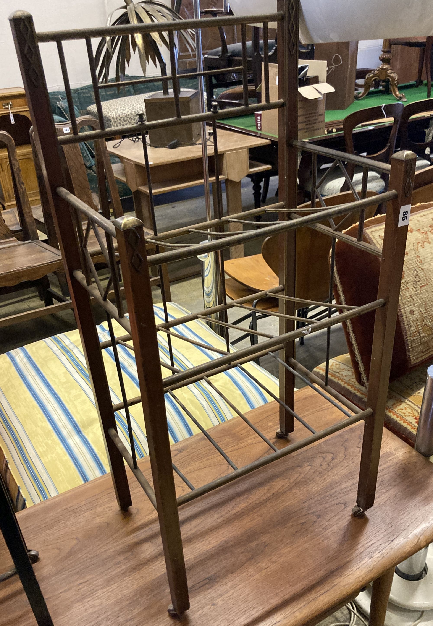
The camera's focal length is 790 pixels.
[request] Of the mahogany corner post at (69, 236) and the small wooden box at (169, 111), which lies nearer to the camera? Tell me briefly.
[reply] The mahogany corner post is nearer the lens.
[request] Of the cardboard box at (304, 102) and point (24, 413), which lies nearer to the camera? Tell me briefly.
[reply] Point (24, 413) is nearer the lens.
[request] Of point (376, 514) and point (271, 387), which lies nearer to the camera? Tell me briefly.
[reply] Point (376, 514) is nearer the lens.
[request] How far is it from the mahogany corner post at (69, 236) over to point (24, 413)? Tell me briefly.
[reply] They're about 2.3 ft apart.
